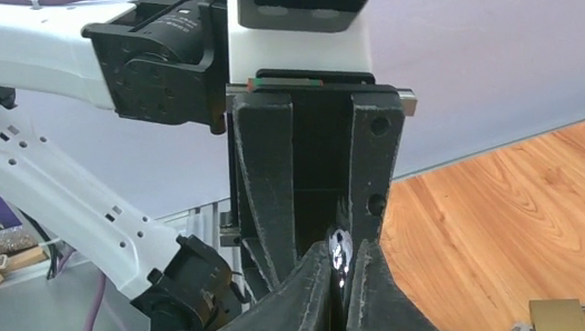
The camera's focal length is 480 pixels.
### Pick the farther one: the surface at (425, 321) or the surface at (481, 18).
the surface at (481, 18)

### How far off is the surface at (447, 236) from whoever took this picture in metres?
0.602 m

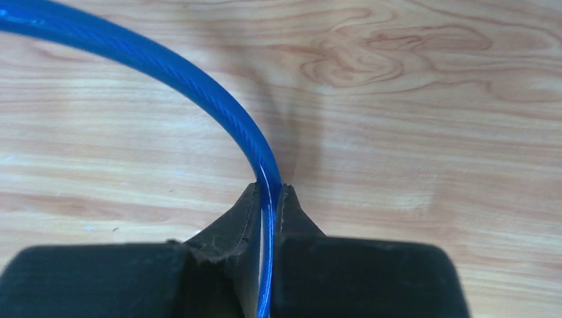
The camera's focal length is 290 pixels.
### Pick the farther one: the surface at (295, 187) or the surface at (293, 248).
the surface at (295, 187)

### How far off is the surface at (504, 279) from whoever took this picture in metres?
0.179 m

